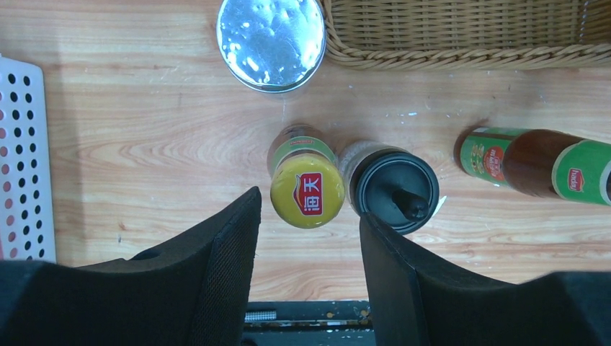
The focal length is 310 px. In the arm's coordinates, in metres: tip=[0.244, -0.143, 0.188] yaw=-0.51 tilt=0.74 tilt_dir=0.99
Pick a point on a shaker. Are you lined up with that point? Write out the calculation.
Shaker: pixel (271, 40)
Spot straight below the gripper: (309, 214)
Gap right in the picture ~ -0.020 m
Gap up in the picture ~ 0.086 m
Picture right, in the arm's axes = (cos(yaw), sin(yaw)) = (cos(-0.51), sin(-0.51)) = (0.873, -0.488)
Picture up, in the arm's axes = (-sin(yaw), cos(yaw)) = (0.488, 0.873)
Move = gap right * picture right + gap up * picture up = -0.020 * (0.873, -0.488) + 0.086 * (0.488, 0.873) = (0.025, 0.085) m
Target = tip + move = (0.244, -0.143) + (0.025, 0.085) = (0.269, -0.058) m
Length of the move = sqrt(0.025**2 + 0.085**2) = 0.089 m
Lined up (within 0.02 m)? 0.089 >= 0.02, so no
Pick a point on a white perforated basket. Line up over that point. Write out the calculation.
White perforated basket: pixel (21, 158)
Spot straight below the gripper: (309, 214)
Gap right in the picture ~ -0.247 m
Gap up in the picture ~ 0.012 m
Picture right, in the arm's axes = (cos(yaw), sin(yaw)) = (cos(-0.51), sin(-0.51)) = (0.873, -0.488)
Picture up, in the arm's axes = (-sin(yaw), cos(yaw)) = (0.488, 0.873)
Move = gap right * picture right + gap up * picture up = -0.247 * (0.873, -0.488) + 0.012 * (0.488, 0.873) = (-0.210, 0.131) m
Target = tip + move = (0.244, -0.143) + (-0.210, 0.131) = (0.034, -0.012) m
Length of the move = sqrt((-0.210)**2 + 0.131**2) = 0.248 m
Lined up to begin with (within 0.02 m)? 0.248 >= 0.02, so no
